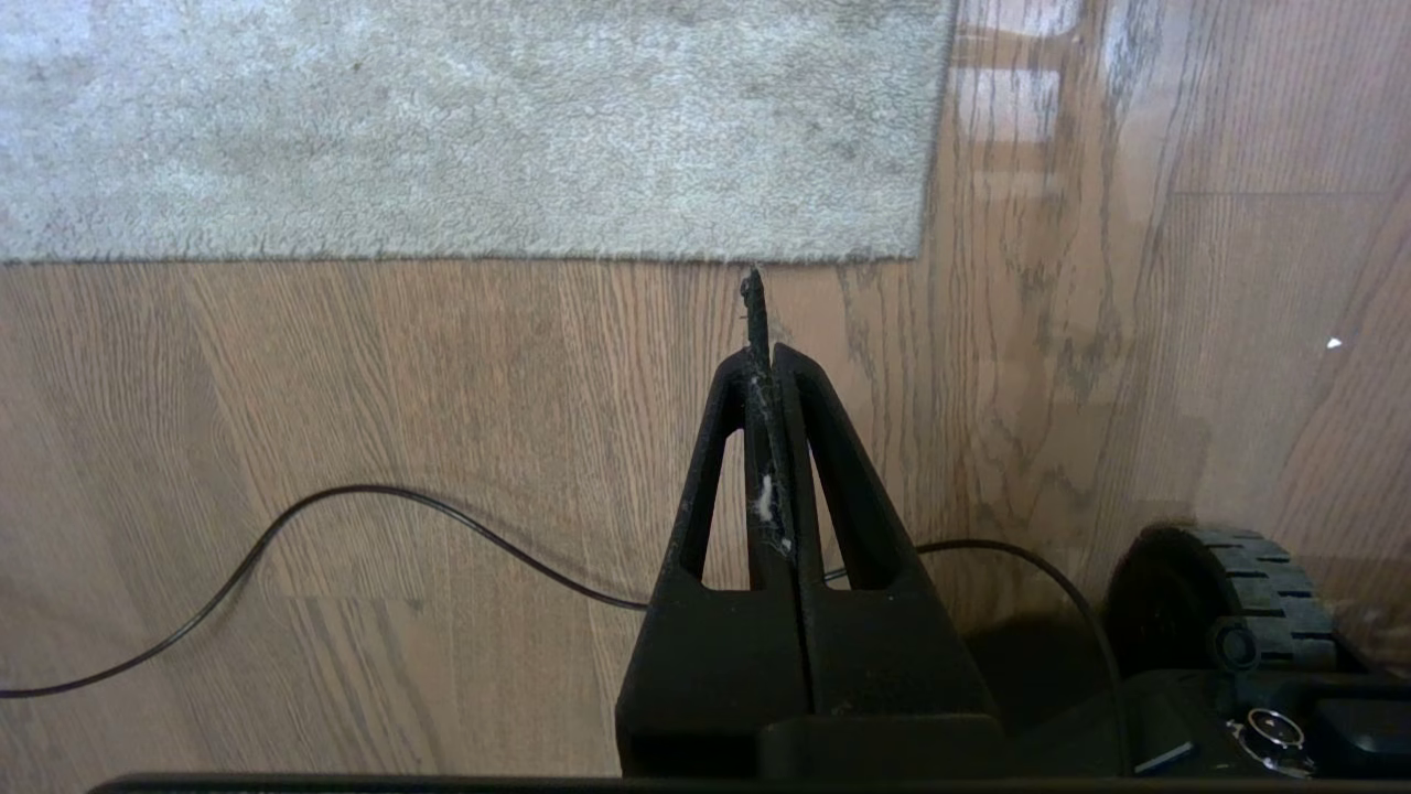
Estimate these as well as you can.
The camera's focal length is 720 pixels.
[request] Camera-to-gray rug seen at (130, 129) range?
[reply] About 0.428 m
